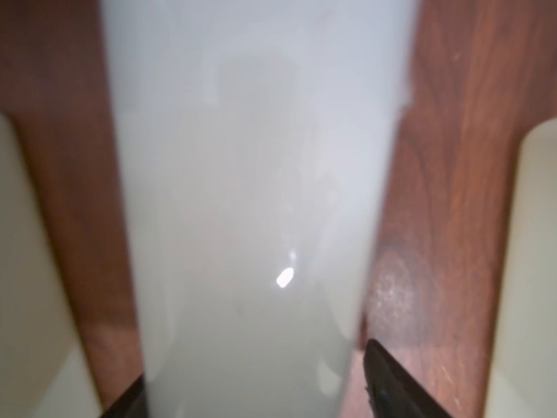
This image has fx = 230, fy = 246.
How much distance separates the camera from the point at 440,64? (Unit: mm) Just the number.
72

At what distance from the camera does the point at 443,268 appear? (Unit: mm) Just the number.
87

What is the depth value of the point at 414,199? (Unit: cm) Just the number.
8.2

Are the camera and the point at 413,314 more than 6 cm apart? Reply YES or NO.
YES

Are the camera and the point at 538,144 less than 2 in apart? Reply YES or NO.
NO

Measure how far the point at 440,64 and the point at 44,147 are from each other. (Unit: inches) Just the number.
5.4

